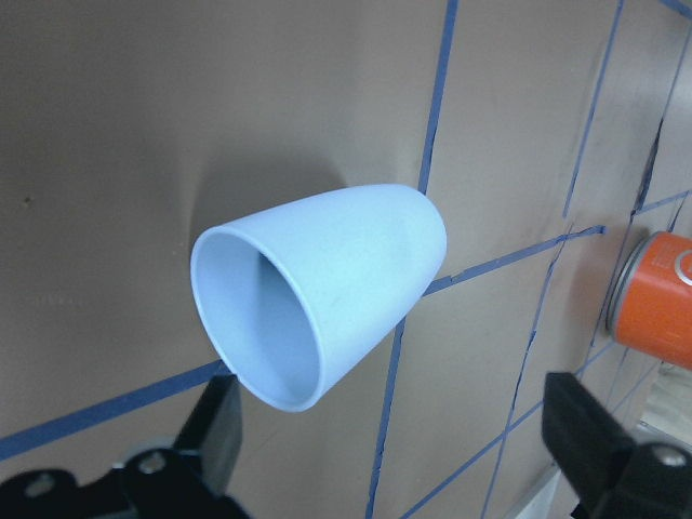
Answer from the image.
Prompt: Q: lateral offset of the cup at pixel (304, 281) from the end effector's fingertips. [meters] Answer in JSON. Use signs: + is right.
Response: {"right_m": -0.028}

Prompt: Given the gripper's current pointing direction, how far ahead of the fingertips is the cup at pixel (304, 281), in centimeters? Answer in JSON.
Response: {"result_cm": 1.3}

